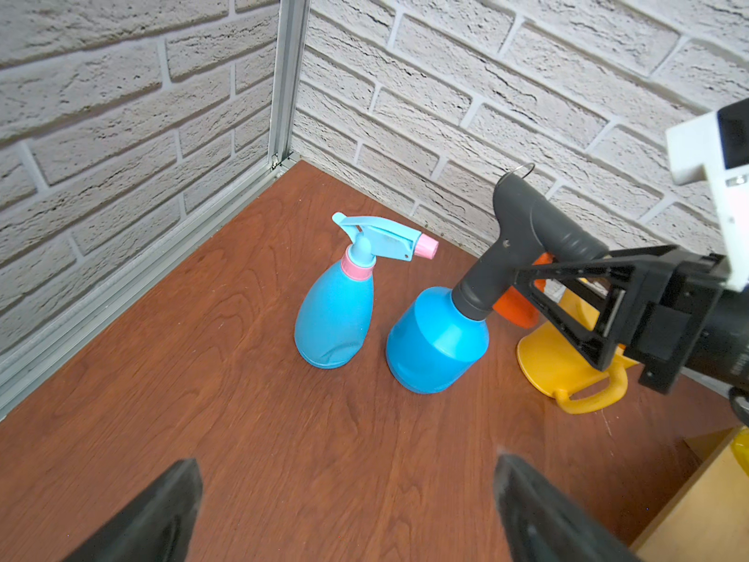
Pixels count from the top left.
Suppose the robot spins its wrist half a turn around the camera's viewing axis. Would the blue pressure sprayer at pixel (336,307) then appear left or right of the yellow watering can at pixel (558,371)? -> Right.
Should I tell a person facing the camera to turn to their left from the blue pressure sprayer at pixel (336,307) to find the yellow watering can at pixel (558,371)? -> Yes.
